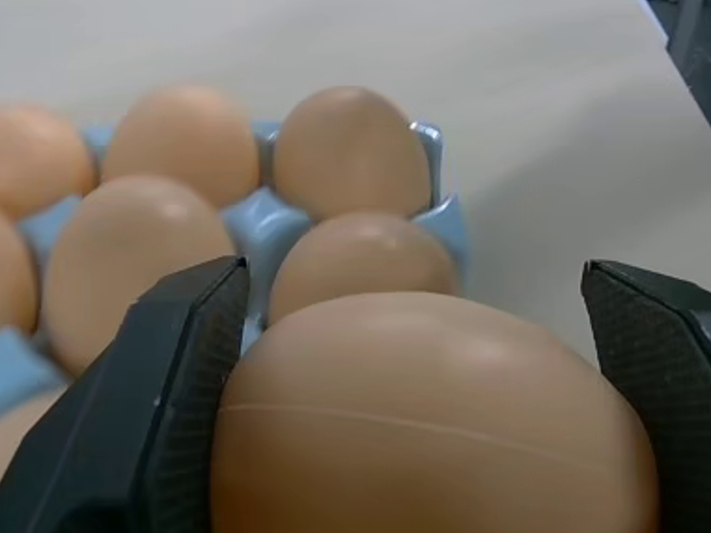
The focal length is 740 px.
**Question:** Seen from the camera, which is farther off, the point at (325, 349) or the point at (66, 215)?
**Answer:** Farther: the point at (66, 215)

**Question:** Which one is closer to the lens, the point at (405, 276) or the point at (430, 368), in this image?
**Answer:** It looks like the point at (430, 368) is nearer.

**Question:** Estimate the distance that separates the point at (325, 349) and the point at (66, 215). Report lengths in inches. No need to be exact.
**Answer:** About 5 inches, straight-line.

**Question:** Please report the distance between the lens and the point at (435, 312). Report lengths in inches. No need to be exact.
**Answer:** 3 inches, roughly.

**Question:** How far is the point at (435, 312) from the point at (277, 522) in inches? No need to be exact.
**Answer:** approx 1 inch

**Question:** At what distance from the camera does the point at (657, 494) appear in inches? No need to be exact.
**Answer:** Its depth is about 3 inches.

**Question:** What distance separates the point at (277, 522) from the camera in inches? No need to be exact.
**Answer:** Roughly 3 inches.

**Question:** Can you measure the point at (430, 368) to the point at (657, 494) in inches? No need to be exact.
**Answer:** They're about 1 inch apart.

